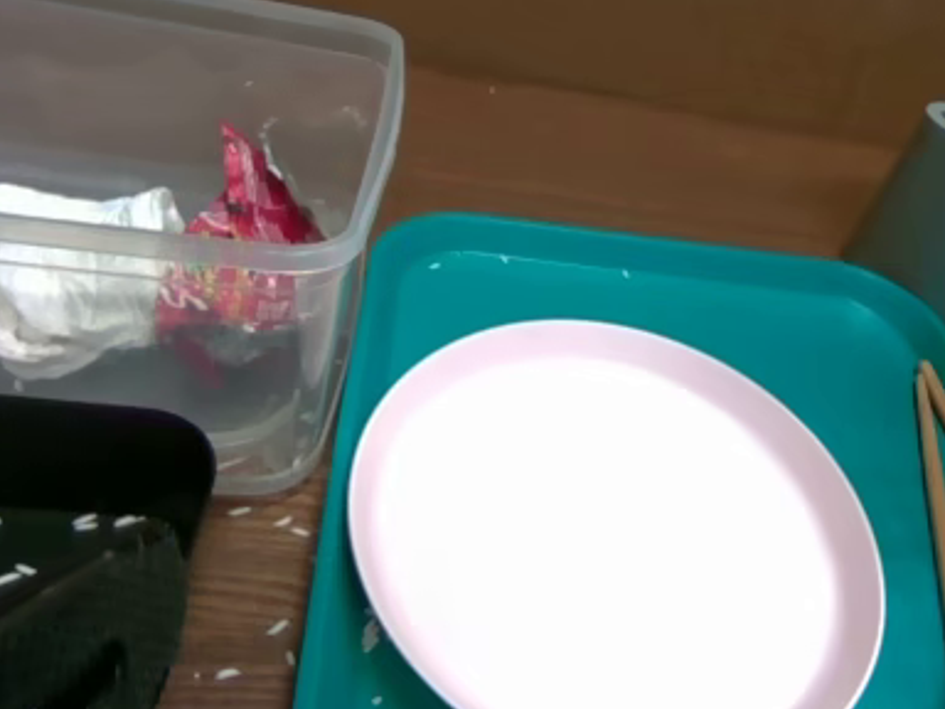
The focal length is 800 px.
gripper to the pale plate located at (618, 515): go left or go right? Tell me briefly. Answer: Right, I think.
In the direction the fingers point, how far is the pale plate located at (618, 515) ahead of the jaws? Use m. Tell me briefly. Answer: Around 0.155 m to go.
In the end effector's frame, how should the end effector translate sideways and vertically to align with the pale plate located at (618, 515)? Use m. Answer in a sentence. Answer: It's 0.018 m to the right and 0.133 m down in the gripper's frame.
